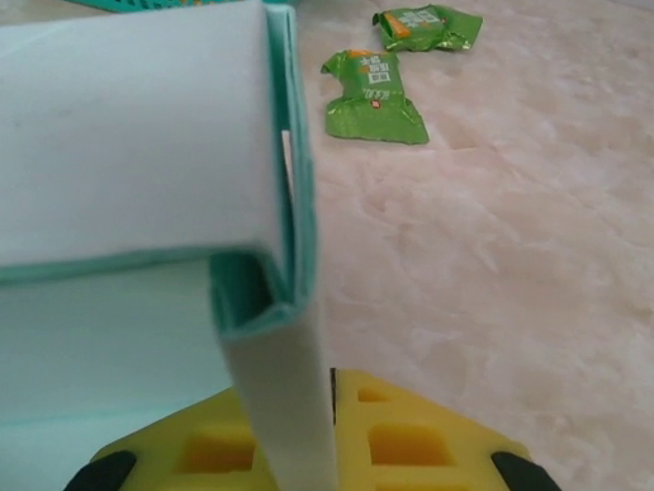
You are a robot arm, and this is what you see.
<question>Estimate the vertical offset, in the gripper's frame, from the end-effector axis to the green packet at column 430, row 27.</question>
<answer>1.3 inches up</answer>
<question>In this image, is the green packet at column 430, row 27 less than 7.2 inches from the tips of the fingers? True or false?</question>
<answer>false</answer>
